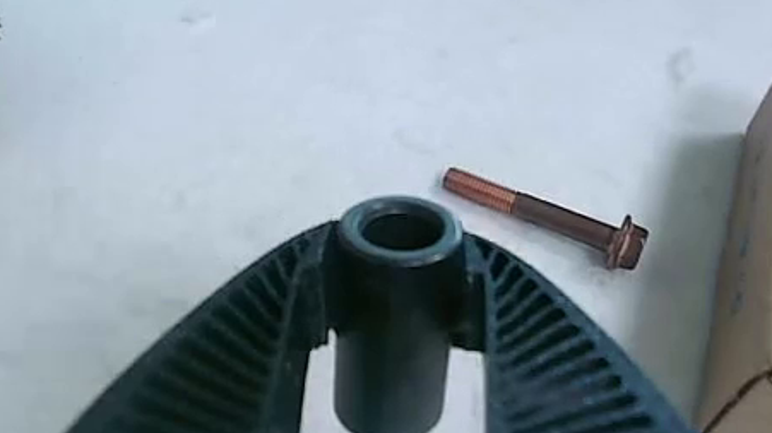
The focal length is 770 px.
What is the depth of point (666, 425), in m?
0.086
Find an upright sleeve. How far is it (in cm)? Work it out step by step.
Position in the image: (396, 312)
Edges: (336, 318), (463, 321)
Span in pixels = √((463 - 336)² + (321 - 318)²) = 127 px
Physical span ≈ 2.1 cm
Depth = focal length × physical span / span in pixels = 770 × 2.1 / 127 = 12.7 cm
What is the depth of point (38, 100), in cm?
30.5
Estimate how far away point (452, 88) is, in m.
0.331
